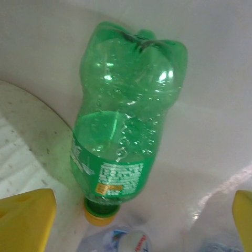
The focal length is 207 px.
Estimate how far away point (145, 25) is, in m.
0.140
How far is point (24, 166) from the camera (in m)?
0.149
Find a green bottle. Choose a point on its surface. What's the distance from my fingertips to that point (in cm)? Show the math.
Where the fingertips would meet: at (144, 199), depth ~ 9.4 cm
Green bottle: at (121, 131), depth ~ 12.1 cm
Forward = object depth - fingertip depth = 12.1 - 9.4 = 2.7 cm
Right of the fingertips ~ -1.3 cm
Down from the fingertips ~ -3.0 cm
Straight-line distance = sqrt(forward**2 + right**2 + down**2) = sqrt(2.7**2 + (-1.3)**2 + (-3.0)**2) = 4.2 cm
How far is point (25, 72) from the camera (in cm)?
18.4
